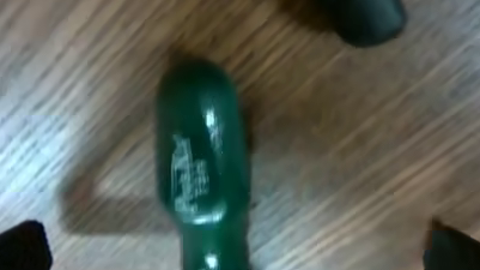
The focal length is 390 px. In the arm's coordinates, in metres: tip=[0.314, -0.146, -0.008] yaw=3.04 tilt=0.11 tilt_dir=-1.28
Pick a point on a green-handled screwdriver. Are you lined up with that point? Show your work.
Green-handled screwdriver: pixel (202, 167)
Spot straight below the gripper: (236, 242)
Error right in the picture ≈ -0.006 m
Error up in the picture ≈ 0.028 m
Picture right, in the arm's axes = (cos(yaw), sin(yaw)) = (cos(3.04), sin(3.04)) = (-0.995, 0.101)
Picture up, in the arm's axes = (-sin(yaw), cos(yaw)) = (-0.101, -0.995)
Move = error right × picture right + error up × picture up = -0.006 × (-0.995, 0.101) + 0.028 × (-0.101, -0.995) = (0.003, -0.028) m
Target = tip + move = (0.314, -0.146) + (0.003, -0.028) = (0.317, -0.174) m
Length of the move = √(0.003² + (-0.028)²) = 0.028 m
Lined up (within 0.02 m)? 0.028 ≥ 0.02, so no
